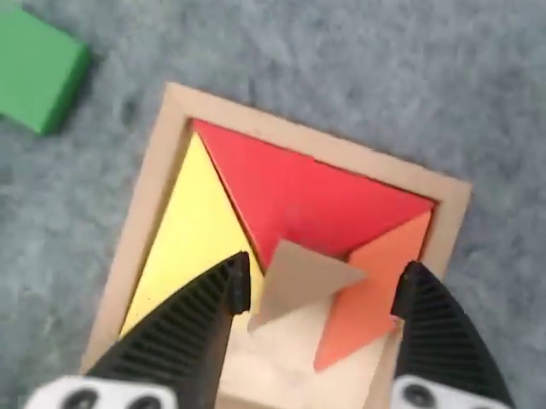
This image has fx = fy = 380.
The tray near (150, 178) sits 14.3 cm from the camera.
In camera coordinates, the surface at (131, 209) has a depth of 14.3 cm.
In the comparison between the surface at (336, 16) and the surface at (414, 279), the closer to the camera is the surface at (414, 279).
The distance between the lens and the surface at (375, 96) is 15.3 cm.
